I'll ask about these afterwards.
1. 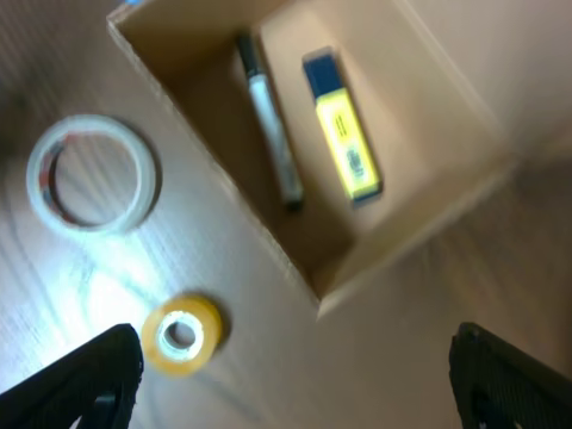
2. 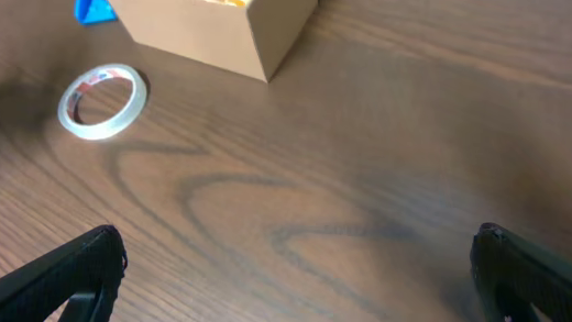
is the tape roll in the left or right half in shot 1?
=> left
